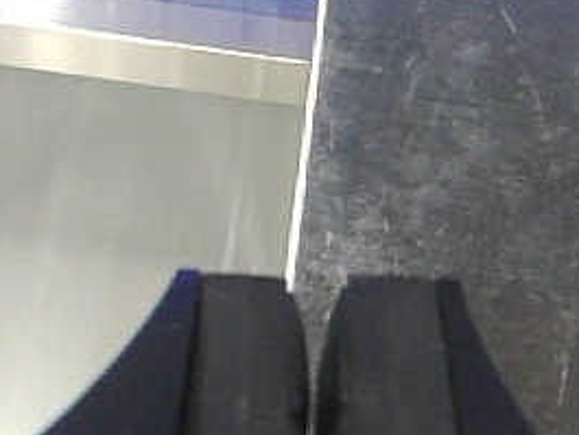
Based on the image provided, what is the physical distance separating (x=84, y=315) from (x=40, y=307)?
4.7cm

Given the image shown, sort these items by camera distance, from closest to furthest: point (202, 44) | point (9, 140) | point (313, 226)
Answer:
point (313, 226)
point (202, 44)
point (9, 140)

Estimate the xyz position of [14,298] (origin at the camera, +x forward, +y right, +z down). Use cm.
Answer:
(116.8, -29.3, 8.5)

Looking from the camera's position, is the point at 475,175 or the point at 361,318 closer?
the point at 361,318

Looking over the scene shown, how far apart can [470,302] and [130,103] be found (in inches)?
41.98

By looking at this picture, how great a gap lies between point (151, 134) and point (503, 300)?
1.038m

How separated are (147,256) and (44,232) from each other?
4.62 inches

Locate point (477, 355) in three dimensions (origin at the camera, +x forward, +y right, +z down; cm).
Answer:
(10.8, 1.8, 1.3)

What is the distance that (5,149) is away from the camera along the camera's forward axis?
1249mm

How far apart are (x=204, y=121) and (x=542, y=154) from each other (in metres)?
1.020

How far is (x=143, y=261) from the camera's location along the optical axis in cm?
119.9

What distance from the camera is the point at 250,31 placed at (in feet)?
2.638

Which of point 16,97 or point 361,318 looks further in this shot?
point 16,97

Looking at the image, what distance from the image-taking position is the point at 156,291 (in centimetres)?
118.3

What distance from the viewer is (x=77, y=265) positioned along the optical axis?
1.190 metres

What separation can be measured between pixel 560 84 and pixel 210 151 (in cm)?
98.6

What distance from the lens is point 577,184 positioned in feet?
0.923

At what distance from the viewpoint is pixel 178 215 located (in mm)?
1228

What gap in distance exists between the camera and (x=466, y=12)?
30.6 cm

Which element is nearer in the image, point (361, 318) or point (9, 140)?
point (361, 318)

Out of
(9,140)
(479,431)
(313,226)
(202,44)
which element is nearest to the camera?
(479,431)

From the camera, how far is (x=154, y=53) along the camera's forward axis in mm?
800

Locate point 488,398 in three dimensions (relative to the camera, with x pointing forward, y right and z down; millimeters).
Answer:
(102, 18, 17)
